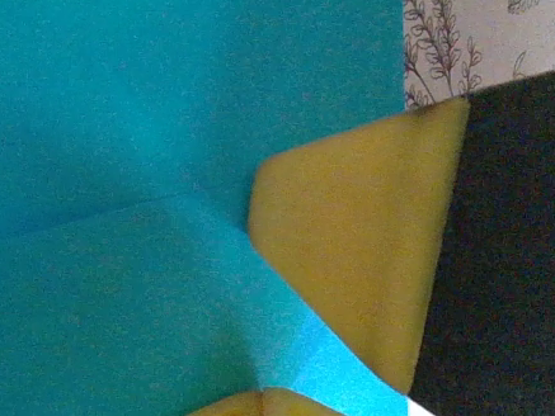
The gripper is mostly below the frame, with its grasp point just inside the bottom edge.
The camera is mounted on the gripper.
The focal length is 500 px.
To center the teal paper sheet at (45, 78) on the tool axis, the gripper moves three centimetres left and six centimetres up.
